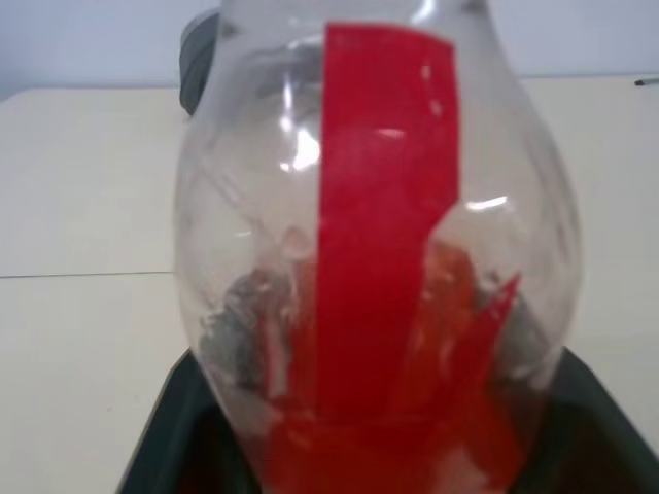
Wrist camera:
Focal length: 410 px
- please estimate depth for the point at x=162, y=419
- 6.2 centimeters.
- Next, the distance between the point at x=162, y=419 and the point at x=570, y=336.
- 18.8 centimeters.
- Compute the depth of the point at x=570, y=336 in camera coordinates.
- 18.8 centimeters.
